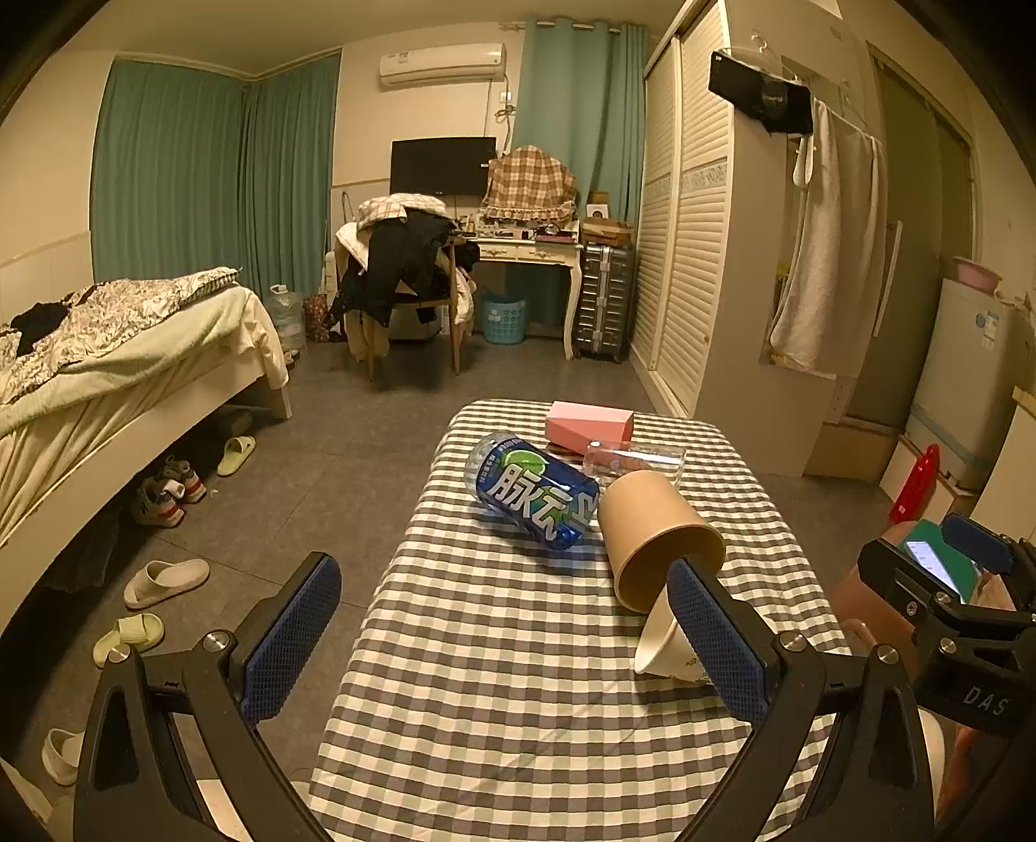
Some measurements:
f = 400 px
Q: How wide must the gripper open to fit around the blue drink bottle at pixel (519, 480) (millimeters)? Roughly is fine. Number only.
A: 62
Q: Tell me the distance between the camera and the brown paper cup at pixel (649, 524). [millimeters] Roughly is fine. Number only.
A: 247
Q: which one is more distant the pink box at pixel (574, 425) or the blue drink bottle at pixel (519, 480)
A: pink box
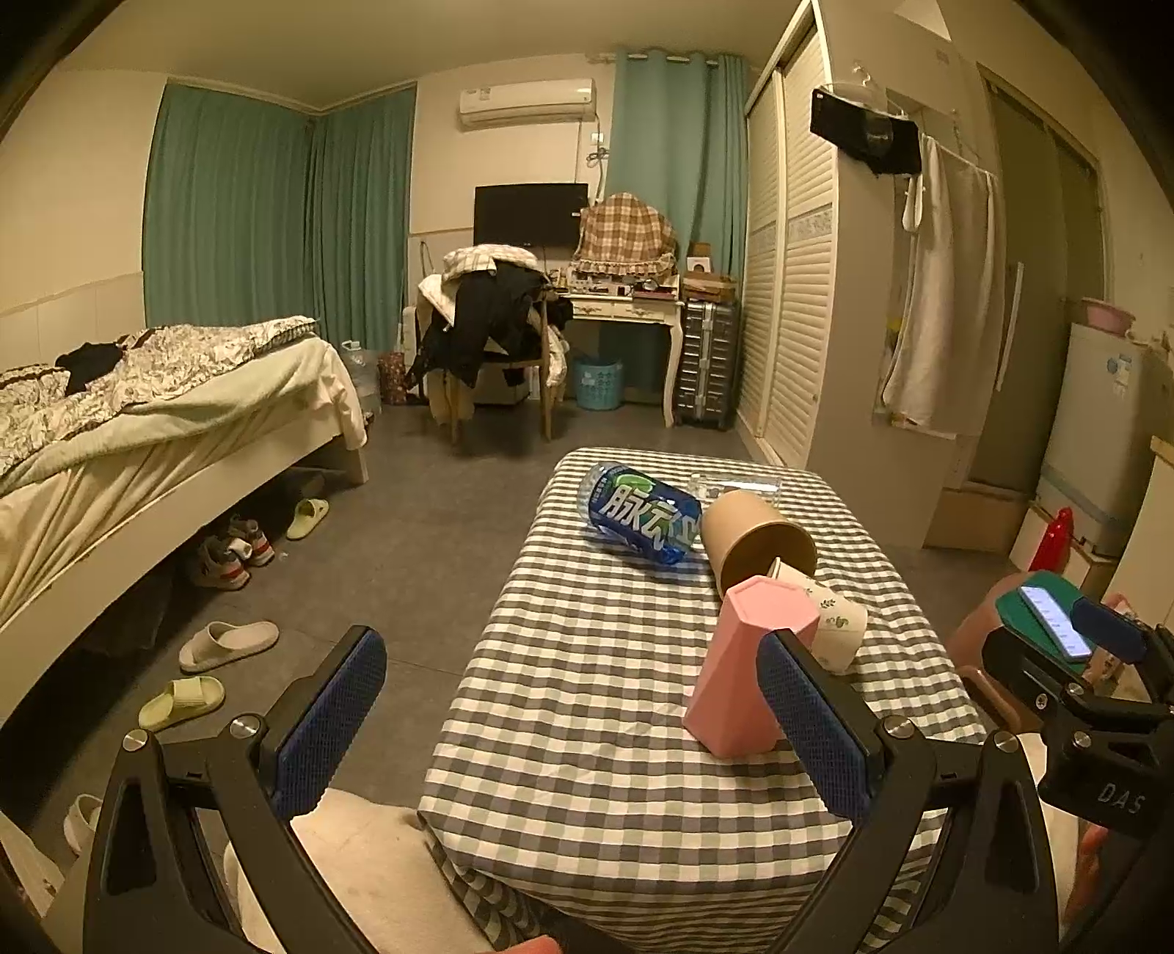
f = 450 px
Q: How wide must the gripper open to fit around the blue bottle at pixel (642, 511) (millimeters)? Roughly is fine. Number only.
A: 64
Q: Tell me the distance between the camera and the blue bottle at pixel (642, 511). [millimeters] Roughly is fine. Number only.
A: 388
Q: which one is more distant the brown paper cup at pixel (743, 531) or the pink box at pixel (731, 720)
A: brown paper cup
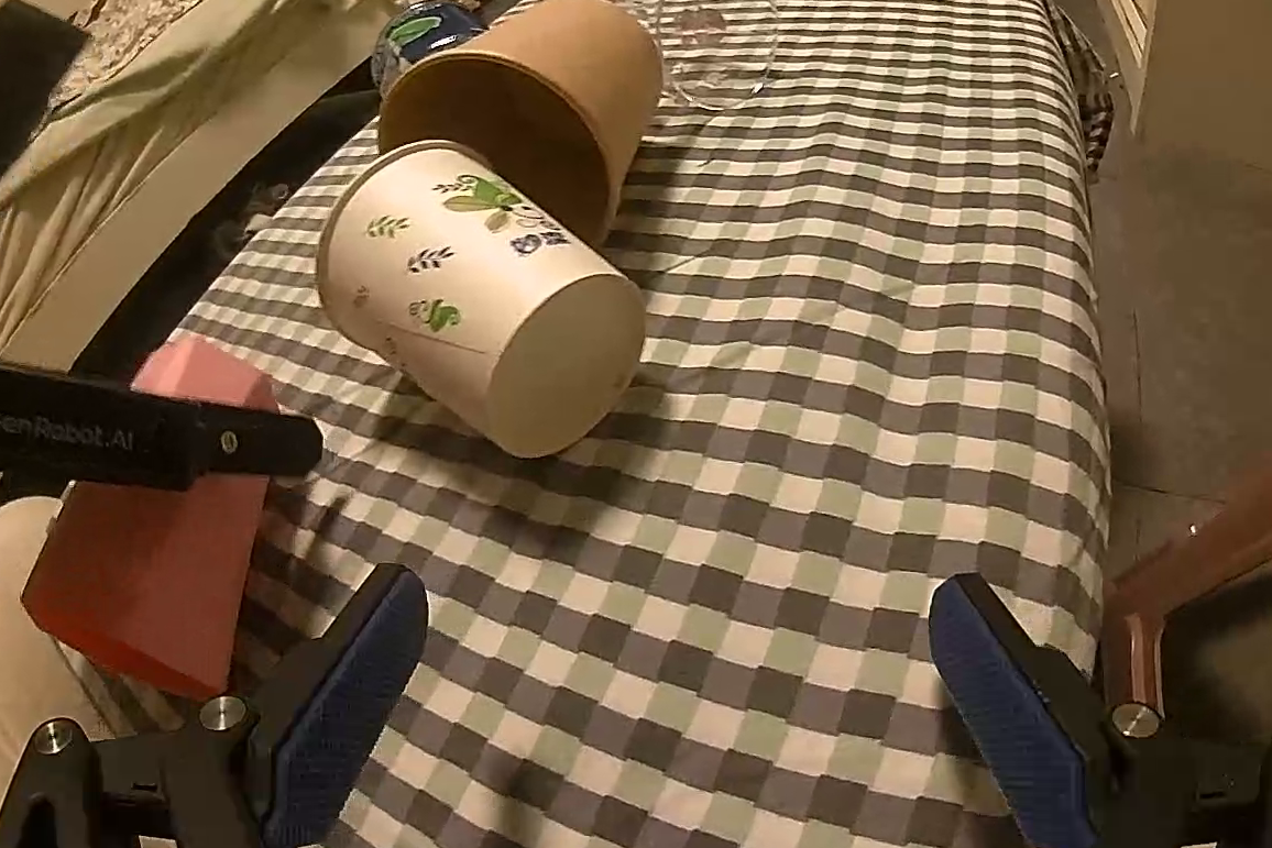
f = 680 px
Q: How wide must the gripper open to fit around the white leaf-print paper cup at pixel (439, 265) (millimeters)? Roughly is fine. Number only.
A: 53
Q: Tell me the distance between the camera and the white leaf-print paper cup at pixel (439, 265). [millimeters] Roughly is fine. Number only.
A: 152
